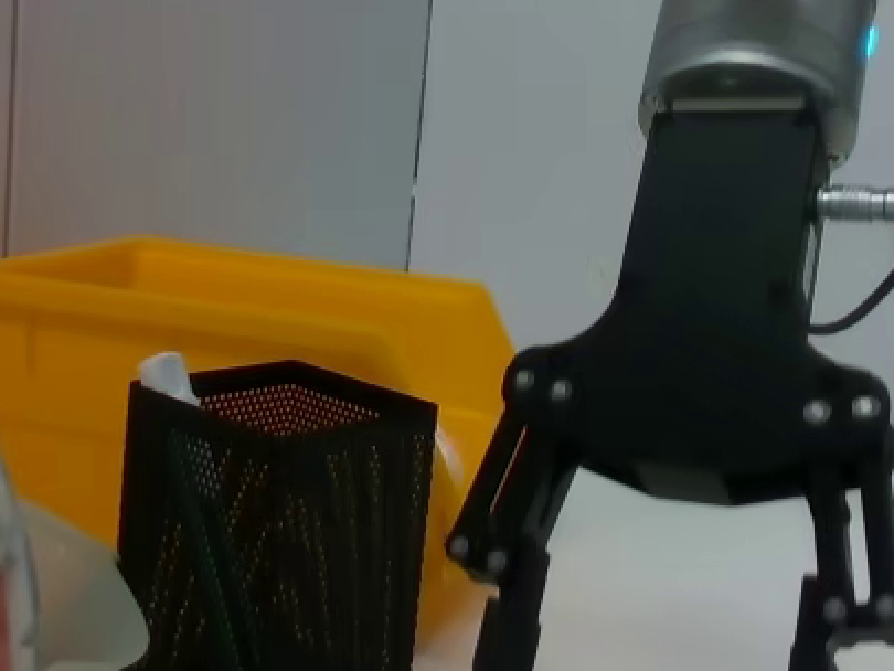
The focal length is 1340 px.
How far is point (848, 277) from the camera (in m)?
0.896
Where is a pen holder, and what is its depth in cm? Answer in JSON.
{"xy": [274, 508], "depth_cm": 38.8}
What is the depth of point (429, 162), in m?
0.989
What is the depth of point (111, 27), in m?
0.672
